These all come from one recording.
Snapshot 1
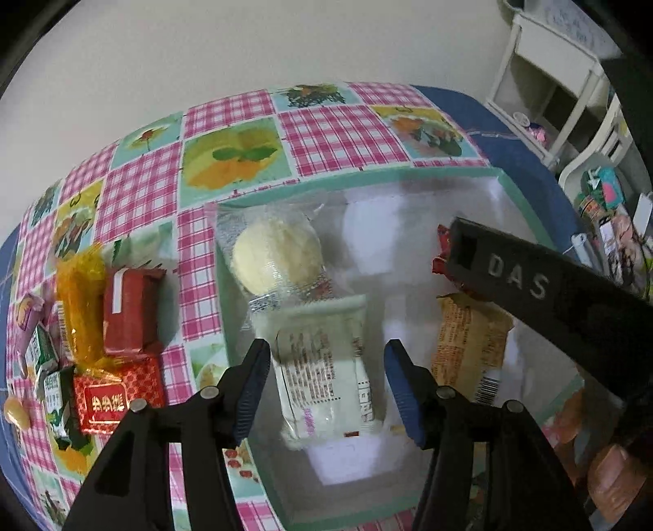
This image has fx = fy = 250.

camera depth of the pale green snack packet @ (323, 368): 11.1 cm
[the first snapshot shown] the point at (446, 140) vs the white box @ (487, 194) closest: the white box @ (487, 194)
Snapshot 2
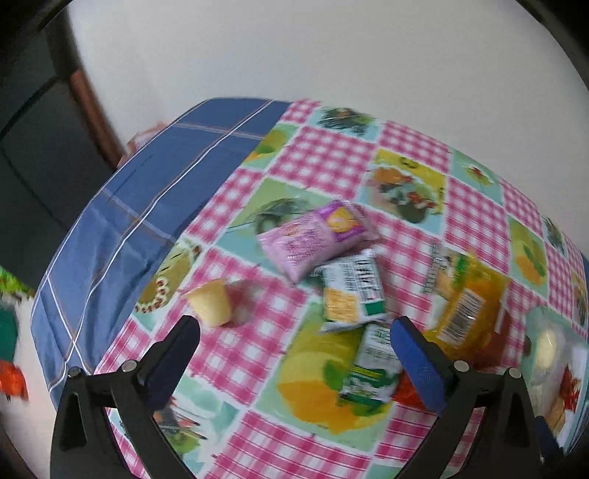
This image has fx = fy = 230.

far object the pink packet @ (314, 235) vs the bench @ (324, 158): the bench
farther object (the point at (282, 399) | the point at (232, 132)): the point at (232, 132)
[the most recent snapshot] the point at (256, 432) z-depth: 15.0 cm
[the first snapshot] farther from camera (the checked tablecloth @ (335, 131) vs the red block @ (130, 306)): the checked tablecloth
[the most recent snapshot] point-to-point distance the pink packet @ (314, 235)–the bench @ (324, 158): 14.9 cm
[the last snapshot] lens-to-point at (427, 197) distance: 25.8 cm
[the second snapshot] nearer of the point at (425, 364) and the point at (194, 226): the point at (425, 364)
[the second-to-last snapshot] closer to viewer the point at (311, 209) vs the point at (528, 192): the point at (311, 209)
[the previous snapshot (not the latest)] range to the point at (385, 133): 25.1 cm
